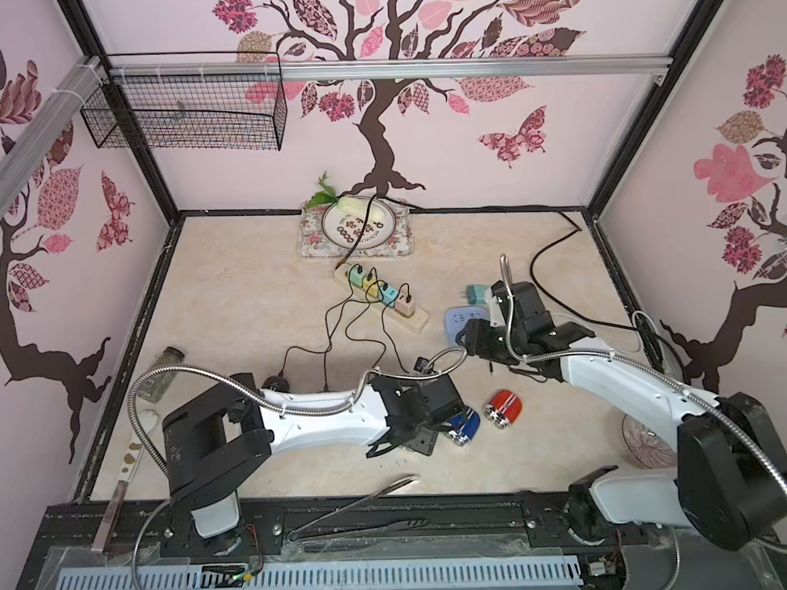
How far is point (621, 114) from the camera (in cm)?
108.8
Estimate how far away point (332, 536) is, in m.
0.742
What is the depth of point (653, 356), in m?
1.004
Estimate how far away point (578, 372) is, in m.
0.595
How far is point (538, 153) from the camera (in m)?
1.159
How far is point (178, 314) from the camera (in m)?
1.032
